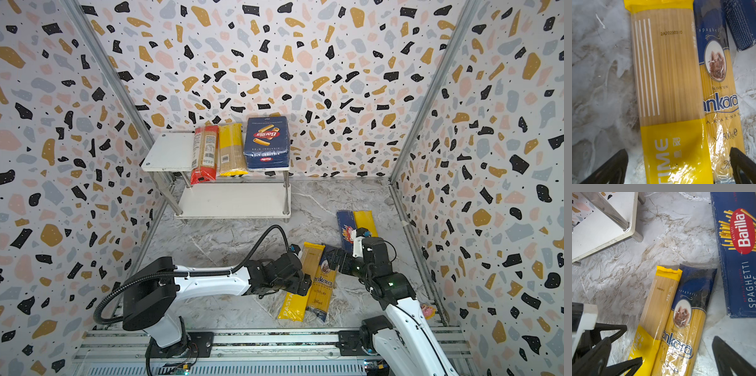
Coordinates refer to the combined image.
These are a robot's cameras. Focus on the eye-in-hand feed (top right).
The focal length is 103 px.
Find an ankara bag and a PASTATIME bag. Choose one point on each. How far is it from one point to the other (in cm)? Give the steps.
Ankara bag: at (717, 98), depth ≈ 14.7 cm
PASTATIME bag: at (669, 71), depth ≈ 12.6 cm
Difference in the image plane ≈ 7.3 cm
Depth difference = 14.7 - 12.6 = 2.1 cm
Straight-line distance = sqrt(difference in the image plane^2 + depth difference^2) = sqrt(7.3^2 + 2.1^2) = 7.6 cm
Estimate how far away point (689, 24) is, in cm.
13.2
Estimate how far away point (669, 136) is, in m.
0.121
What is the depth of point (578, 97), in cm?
11.8
